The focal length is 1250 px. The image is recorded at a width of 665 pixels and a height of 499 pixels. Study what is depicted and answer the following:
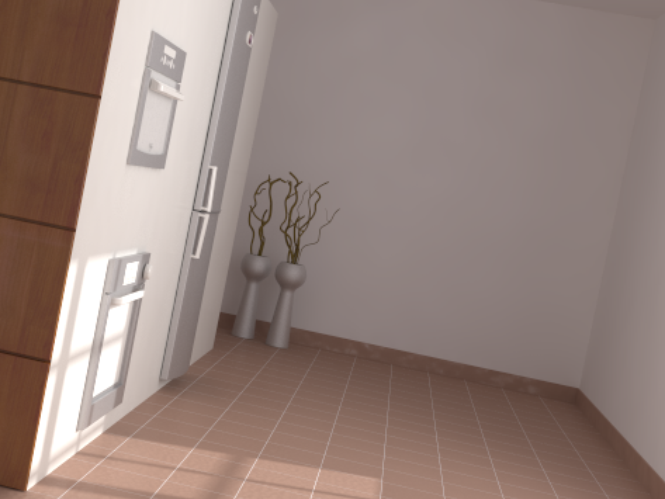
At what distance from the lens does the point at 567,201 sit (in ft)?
27.0

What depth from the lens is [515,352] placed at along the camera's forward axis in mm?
8274

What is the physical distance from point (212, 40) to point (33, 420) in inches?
86.0

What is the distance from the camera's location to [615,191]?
26.9 ft

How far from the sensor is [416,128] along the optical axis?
27.1 feet

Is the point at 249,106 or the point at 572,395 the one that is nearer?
the point at 249,106

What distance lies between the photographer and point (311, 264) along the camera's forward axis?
8.33 m

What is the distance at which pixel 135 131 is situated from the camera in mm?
4124

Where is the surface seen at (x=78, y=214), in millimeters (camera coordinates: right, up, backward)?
(-752, 103, -3635)

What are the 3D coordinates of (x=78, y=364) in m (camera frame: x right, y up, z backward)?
(-0.83, -0.38, -4.02)

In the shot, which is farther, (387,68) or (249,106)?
(387,68)

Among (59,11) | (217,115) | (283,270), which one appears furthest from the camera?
(283,270)

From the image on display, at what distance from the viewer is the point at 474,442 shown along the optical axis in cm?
611

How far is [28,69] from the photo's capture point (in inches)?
143

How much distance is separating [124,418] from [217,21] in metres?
1.72

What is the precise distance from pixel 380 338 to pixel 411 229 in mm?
742

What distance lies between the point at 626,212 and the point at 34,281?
495 cm

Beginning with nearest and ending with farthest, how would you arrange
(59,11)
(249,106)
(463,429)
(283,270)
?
(59,11), (463,429), (249,106), (283,270)

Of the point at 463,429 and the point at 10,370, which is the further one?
the point at 463,429

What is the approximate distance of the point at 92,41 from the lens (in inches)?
142

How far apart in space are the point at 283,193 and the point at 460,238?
119cm

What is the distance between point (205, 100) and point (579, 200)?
3535mm

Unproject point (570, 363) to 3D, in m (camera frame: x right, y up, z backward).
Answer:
(1.51, -0.73, -8.26)
